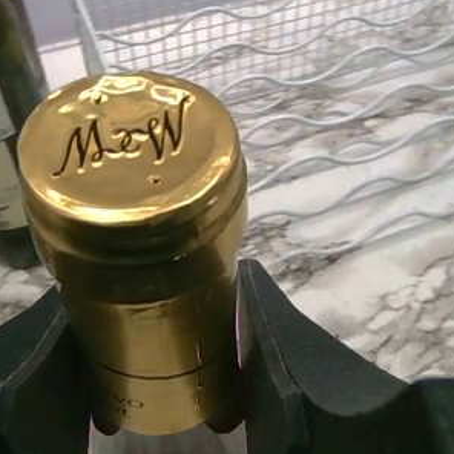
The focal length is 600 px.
Q: 5 centimetres wide hole, the gold foil at 134,174 pass or not
True or false?
A: true
Q: Distance of the gold foil at 134,174 relative to the rack at 427,63, in cm?
A: about 56.6 centimetres
